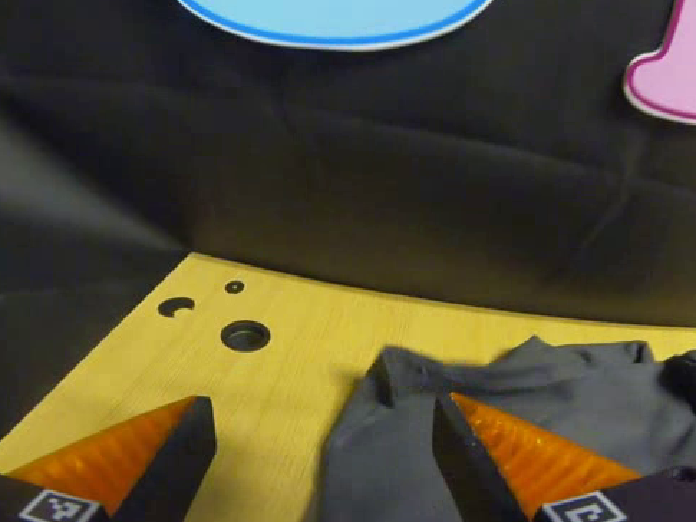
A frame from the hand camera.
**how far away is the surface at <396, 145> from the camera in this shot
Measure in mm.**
Looks like 385 mm.

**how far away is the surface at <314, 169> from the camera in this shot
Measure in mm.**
Looks like 424 mm.

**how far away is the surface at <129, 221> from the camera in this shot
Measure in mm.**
Looks like 548 mm.

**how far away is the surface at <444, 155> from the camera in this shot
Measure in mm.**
Looks like 384 mm.

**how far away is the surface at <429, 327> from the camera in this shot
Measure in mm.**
Looks like 528 mm.

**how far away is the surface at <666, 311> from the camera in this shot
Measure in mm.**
Looks like 490 mm.

